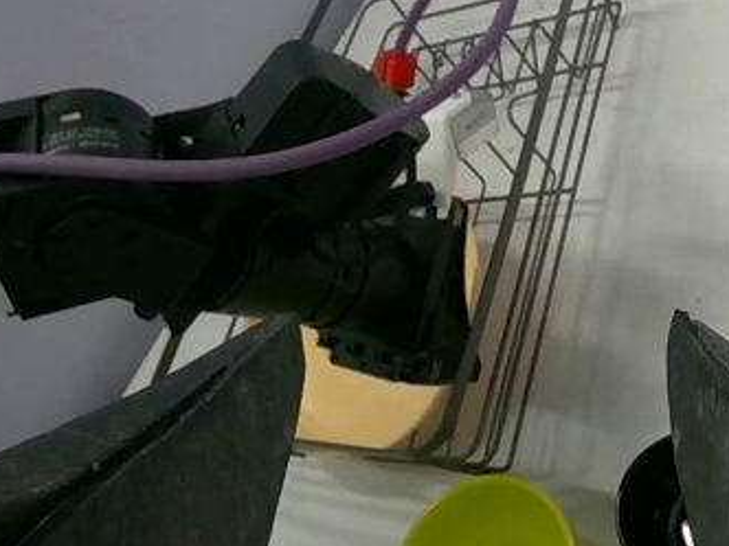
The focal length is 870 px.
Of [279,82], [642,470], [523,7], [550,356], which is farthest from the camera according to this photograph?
[523,7]

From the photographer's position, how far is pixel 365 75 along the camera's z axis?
0.362 m

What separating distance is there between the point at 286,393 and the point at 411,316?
0.971ft

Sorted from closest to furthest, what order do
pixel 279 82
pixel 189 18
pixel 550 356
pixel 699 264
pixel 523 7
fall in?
pixel 279 82, pixel 699 264, pixel 550 356, pixel 523 7, pixel 189 18

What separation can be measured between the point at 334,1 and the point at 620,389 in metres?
0.593

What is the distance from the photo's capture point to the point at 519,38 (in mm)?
716

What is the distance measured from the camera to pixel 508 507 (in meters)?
0.460

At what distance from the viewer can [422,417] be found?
0.533 m

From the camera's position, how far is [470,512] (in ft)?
1.543

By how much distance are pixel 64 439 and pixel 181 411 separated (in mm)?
12

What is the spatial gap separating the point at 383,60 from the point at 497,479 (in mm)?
229

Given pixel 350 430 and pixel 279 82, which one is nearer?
pixel 279 82

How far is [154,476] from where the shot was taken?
94 mm

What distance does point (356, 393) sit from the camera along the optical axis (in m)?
0.583

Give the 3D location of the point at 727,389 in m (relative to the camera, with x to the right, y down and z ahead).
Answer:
(0.045, 0.015, 0.101)

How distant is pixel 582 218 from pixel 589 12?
18.5 cm

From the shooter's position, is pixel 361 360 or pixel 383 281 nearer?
pixel 383 281

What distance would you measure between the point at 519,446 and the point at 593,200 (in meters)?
0.177

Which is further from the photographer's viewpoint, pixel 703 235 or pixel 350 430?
pixel 350 430

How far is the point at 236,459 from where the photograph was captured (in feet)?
0.390

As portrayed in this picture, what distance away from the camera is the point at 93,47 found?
0.789m

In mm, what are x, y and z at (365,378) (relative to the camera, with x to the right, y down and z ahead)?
(2, 69, 583)

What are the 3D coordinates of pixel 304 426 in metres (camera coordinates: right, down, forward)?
(-0.038, 0.103, 0.599)
